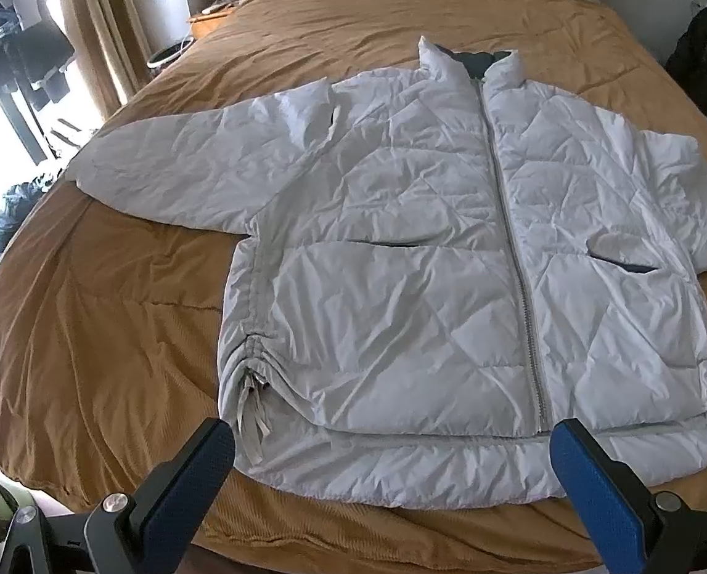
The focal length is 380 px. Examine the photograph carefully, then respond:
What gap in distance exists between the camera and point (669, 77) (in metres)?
0.812

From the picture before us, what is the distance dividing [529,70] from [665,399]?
805 mm

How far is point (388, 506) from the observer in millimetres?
247

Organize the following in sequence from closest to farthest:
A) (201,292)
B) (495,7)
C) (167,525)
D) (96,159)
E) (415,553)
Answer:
1. (167,525)
2. (415,553)
3. (201,292)
4. (96,159)
5. (495,7)

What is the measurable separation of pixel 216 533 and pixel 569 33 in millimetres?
1558

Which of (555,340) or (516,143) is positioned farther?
(516,143)

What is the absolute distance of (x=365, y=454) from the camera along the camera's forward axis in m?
0.260

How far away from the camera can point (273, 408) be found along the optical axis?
0.931 ft

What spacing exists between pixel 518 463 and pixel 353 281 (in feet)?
0.692

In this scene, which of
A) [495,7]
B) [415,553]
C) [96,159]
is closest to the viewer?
[415,553]

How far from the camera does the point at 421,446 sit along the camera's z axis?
262 millimetres

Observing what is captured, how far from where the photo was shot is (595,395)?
0.864ft

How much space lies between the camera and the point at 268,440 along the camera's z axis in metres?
0.266

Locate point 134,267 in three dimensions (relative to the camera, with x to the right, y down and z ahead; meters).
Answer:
(-0.277, -0.027, 0.418)

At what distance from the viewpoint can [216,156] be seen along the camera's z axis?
50.3cm

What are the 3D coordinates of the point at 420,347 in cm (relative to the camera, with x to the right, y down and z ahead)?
(5.6, 5.0, 30.9)

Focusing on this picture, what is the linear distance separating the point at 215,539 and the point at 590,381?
355mm

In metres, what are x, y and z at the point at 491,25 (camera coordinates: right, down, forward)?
(0.399, -0.821, 0.909)

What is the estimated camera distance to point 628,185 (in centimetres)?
42.8

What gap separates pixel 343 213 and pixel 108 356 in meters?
0.310

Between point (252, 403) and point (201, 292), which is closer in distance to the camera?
point (252, 403)

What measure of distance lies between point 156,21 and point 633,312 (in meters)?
3.103

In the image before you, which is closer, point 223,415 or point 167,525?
point 167,525
